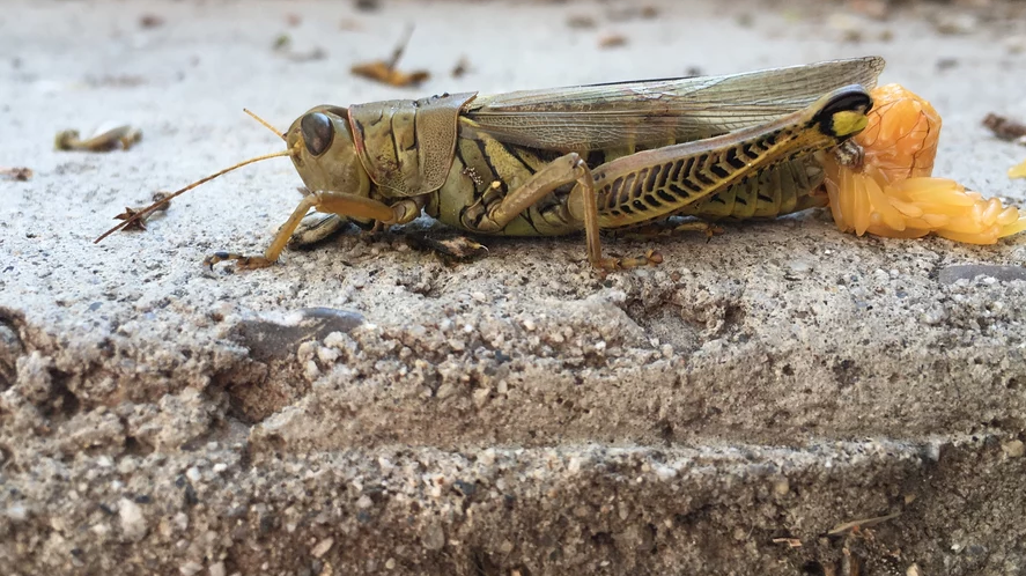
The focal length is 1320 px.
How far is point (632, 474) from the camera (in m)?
0.086
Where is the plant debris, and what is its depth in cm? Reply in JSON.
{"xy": [98, 139], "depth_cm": 12.4}
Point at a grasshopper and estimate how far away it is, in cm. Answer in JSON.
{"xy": [576, 157], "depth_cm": 9.3}
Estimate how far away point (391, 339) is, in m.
0.089
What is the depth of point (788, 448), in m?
0.088
